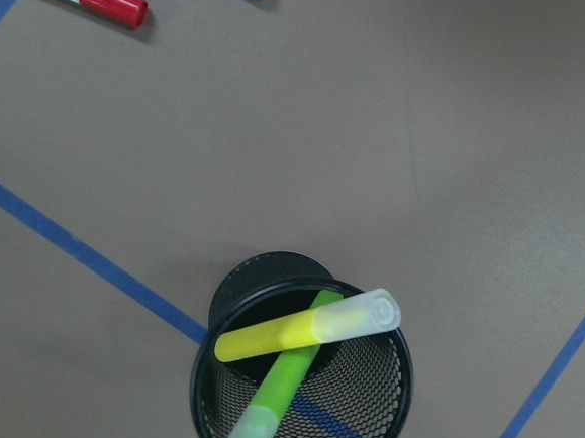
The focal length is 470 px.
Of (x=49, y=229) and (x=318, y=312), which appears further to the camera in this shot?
(x=49, y=229)

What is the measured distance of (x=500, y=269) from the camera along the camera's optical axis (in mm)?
293

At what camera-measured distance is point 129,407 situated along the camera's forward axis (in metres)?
0.268

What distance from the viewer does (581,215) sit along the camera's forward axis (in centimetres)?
29.9

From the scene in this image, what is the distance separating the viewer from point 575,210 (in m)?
0.298

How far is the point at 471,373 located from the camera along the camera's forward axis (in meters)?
0.295

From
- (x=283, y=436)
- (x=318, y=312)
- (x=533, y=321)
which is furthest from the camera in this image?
(x=533, y=321)

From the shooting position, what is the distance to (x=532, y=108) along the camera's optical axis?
29.0 cm

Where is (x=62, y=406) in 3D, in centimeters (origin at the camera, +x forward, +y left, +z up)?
(26.3, 12.8, -10.5)

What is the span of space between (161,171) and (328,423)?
0.529 feet

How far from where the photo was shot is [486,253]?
29.2 cm

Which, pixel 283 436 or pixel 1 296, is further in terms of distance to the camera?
pixel 1 296

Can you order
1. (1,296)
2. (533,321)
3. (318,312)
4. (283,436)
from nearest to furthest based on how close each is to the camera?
(318,312), (283,436), (1,296), (533,321)

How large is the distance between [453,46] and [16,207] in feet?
0.874

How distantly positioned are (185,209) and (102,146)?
5.6 cm

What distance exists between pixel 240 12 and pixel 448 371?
0.821 feet

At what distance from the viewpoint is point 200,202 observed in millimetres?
267

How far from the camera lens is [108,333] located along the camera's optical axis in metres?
0.264

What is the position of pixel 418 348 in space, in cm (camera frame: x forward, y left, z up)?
(28.9, -7.9, -8.1)

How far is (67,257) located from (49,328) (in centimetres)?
4.0

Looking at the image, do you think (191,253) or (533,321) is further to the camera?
(533,321)

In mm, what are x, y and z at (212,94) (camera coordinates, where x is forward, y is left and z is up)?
(264, 45, 70)

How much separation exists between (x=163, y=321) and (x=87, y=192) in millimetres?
83
